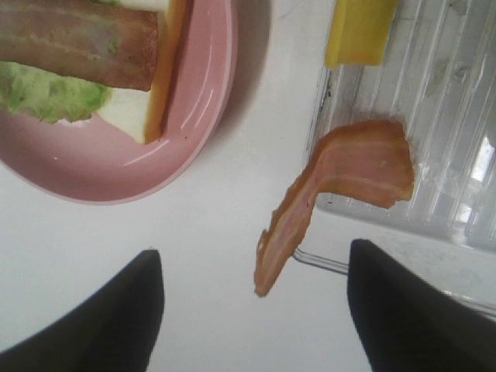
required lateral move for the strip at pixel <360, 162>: Right.
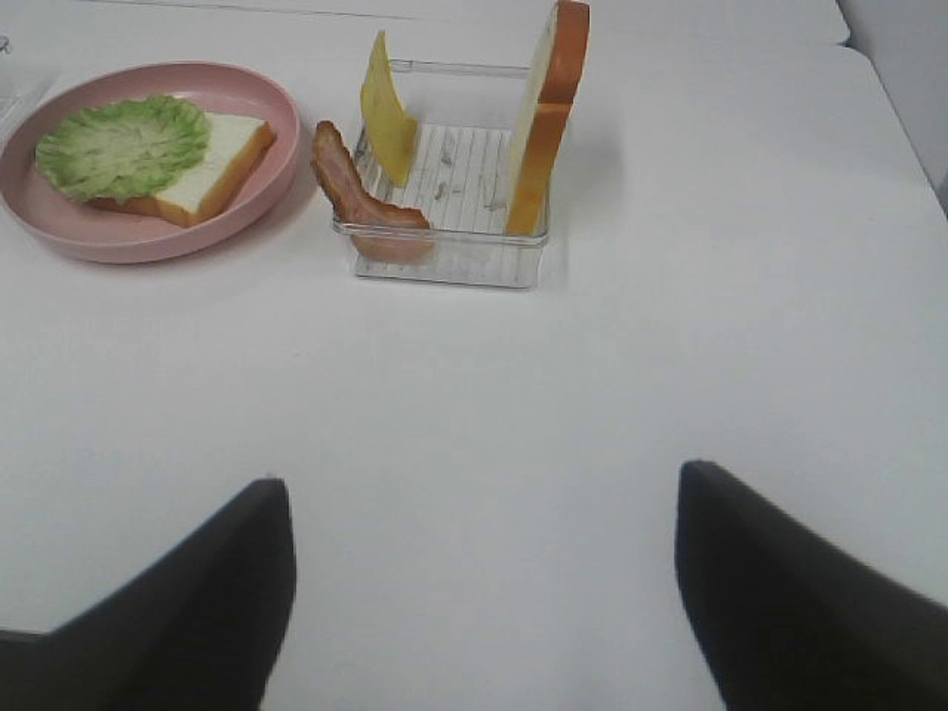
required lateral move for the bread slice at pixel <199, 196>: Left.
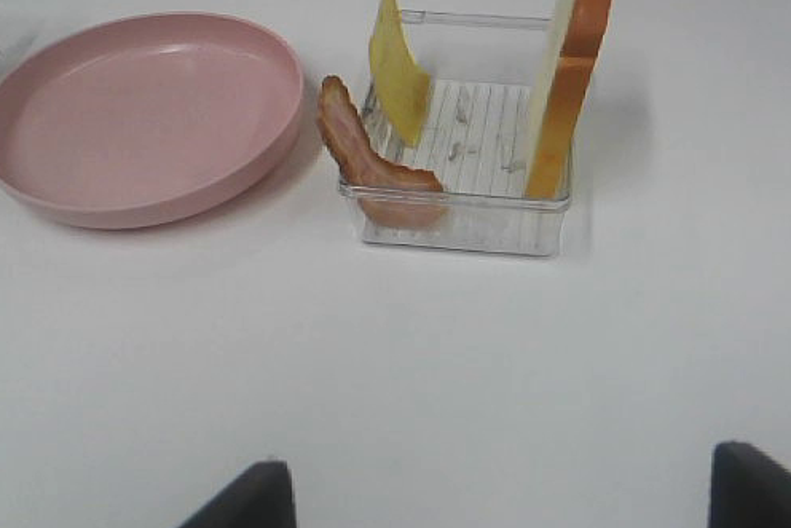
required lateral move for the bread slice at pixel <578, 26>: Right.
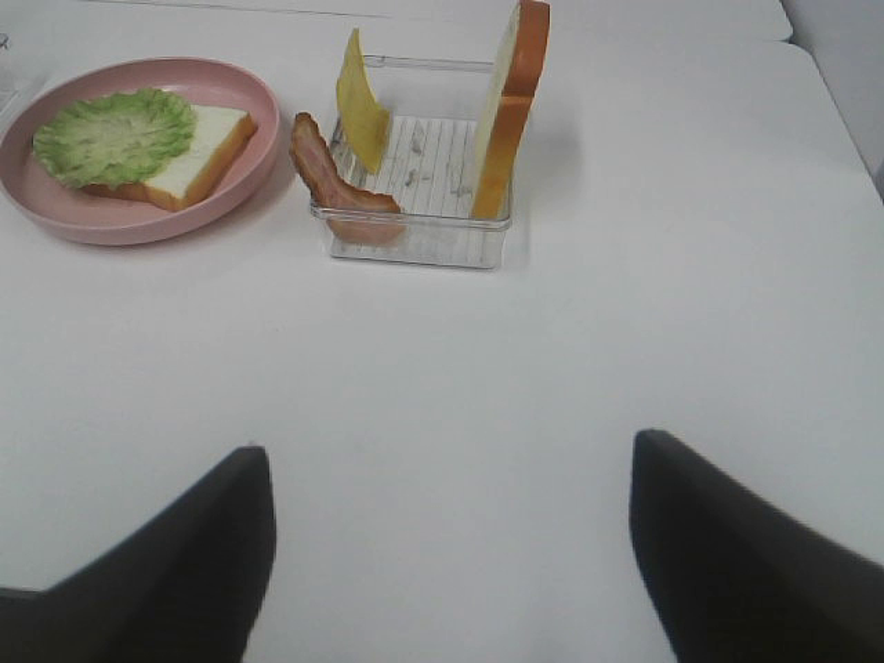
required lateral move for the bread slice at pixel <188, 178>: Left.
